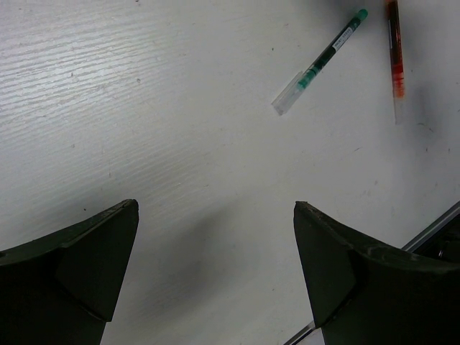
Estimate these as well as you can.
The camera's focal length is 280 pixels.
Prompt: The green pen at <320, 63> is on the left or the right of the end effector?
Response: Right

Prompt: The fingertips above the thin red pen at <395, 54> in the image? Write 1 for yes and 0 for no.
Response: 0

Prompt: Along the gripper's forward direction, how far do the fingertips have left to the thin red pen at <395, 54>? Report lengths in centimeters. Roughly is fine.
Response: Around 22 cm

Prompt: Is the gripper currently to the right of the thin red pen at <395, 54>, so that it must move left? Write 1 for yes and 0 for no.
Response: 0

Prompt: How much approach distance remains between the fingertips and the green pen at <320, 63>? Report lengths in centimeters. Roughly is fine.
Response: Around 17 cm

